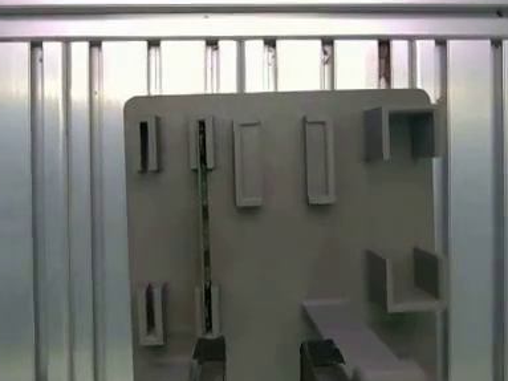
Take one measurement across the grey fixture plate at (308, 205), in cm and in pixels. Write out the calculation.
Physical span ≈ 20.5 cm
Opposite edges: (131, 257), (433, 246)
Apparent span = √((433 - 131)² + (257 - 246)²) = 302 px
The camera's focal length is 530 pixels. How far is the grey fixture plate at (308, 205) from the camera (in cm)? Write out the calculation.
Depth = focal length × physical span / apparent span = 530 × 20.5 / 302 = 36.0 cm
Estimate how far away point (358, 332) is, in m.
0.283
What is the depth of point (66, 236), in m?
0.358
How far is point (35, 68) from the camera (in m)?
0.360
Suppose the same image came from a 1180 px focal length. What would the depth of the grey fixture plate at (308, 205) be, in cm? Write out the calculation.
Depth = focal length × physical span / apparent span = 1180 × 20.5 / 302 = 80.1 cm
